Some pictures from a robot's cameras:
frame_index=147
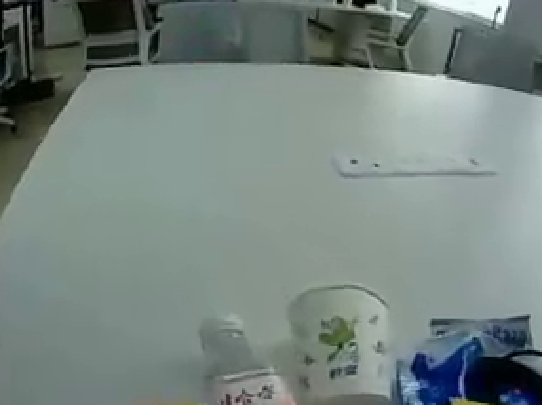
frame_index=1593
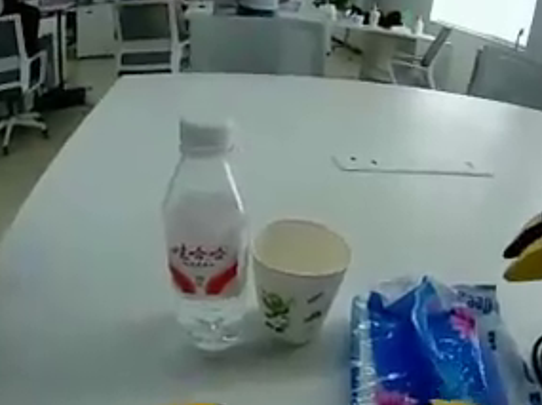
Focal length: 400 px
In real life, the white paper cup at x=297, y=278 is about 99 millimetres long.
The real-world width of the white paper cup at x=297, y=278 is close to 60 millimetres.
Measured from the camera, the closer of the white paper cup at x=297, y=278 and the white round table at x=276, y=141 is the white paper cup.
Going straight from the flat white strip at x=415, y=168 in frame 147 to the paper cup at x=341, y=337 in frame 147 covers 402 millimetres.
